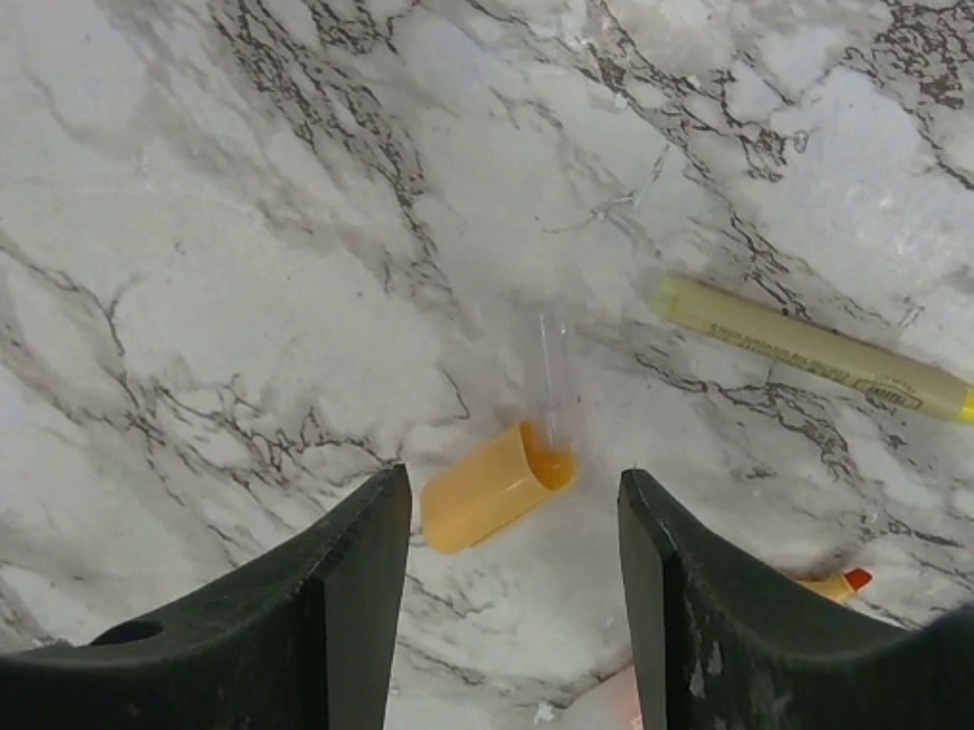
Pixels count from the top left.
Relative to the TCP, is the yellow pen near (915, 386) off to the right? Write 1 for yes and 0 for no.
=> 1
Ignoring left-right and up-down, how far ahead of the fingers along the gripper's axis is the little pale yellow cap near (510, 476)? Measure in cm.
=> ~3 cm
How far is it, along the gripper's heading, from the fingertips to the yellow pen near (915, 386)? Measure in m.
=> ~0.04 m
